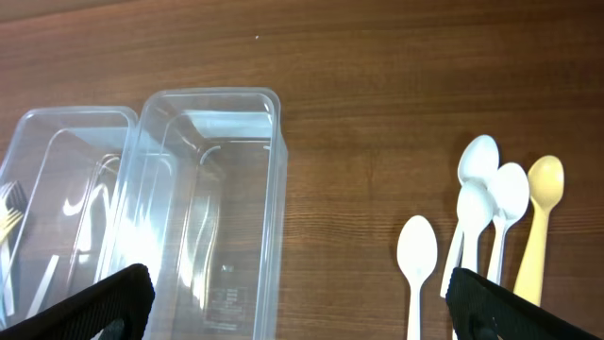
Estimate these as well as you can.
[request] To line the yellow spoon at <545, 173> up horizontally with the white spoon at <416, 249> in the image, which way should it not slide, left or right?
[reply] right
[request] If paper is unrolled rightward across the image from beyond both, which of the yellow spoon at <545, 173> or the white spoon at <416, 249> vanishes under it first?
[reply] the white spoon
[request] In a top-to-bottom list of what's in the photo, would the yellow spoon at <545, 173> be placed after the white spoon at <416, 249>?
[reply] no
